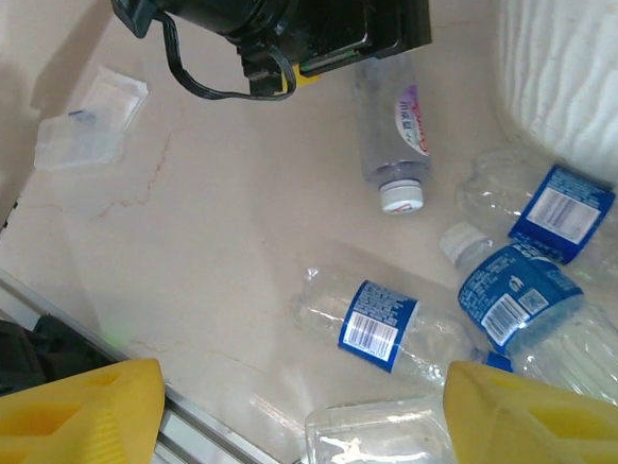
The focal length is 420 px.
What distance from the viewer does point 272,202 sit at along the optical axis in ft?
1.324

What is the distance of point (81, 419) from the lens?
64 millimetres

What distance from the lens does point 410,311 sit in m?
0.287

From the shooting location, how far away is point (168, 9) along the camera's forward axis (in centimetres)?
19.1

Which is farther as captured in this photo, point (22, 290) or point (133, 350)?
point (22, 290)

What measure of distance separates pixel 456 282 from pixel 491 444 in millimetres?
267

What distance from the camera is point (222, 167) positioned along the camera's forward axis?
43.4cm

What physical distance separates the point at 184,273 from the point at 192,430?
0.147 meters

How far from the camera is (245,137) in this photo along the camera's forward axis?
1.422 feet

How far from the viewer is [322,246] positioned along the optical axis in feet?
1.229

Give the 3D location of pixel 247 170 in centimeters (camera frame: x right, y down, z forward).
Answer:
(-6.2, -6.2, 42.3)

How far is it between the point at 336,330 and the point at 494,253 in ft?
0.394

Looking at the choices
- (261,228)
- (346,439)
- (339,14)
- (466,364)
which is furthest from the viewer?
(261,228)

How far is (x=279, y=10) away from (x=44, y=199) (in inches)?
17.52

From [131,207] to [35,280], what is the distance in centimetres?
15.7

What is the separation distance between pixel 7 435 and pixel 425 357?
9.95 inches

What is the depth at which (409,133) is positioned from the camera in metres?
0.319

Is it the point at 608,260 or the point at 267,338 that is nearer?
the point at 608,260

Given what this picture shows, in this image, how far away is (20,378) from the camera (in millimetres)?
309

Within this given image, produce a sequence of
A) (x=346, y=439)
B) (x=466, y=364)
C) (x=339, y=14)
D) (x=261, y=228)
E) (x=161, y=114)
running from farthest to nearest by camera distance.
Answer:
(x=161, y=114)
(x=261, y=228)
(x=346, y=439)
(x=339, y=14)
(x=466, y=364)

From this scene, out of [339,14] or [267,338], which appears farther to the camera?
[267,338]

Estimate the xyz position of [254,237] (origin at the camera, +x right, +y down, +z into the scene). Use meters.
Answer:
(-0.053, 0.005, 0.401)

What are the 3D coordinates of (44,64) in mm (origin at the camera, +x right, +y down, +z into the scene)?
(-374, -237, 575)
